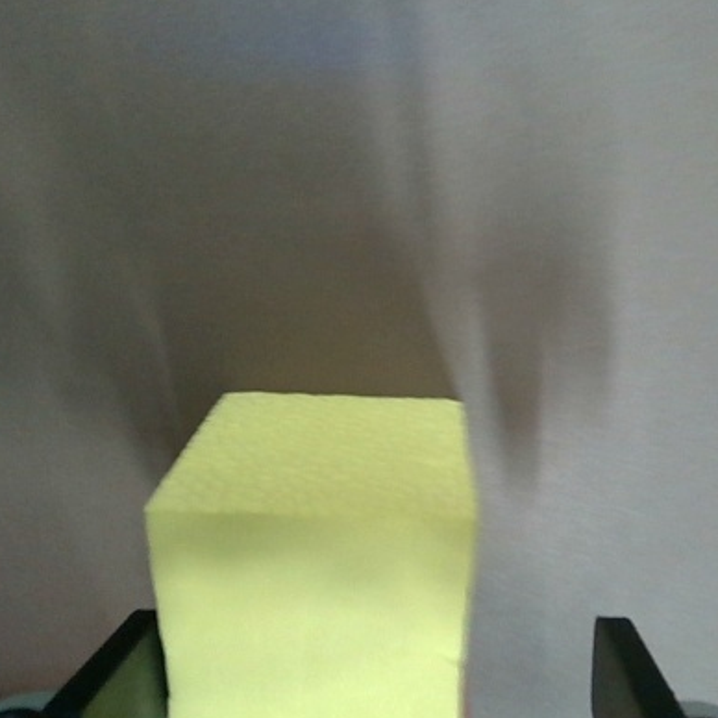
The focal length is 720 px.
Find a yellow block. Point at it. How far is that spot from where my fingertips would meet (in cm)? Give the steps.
Where the fingertips would meet: at (384, 653), depth ≈ 16.4 cm
Yellow block: at (315, 517), depth ≈ 12.3 cm
Ahead = object depth − fingertip depth = 12.3 − 16.4 = -4.1 cm
Right of the fingertips ≈ -0.9 cm
Down from the fingertips ≈ -3.9 cm
Straight-line distance = √(ahead² + right² + down²) = √((-4.1)² + (-0.9)² + (-3.9)²) = 5.7 cm
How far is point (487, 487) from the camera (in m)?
0.19
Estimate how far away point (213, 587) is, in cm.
12.7
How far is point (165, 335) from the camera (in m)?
0.18
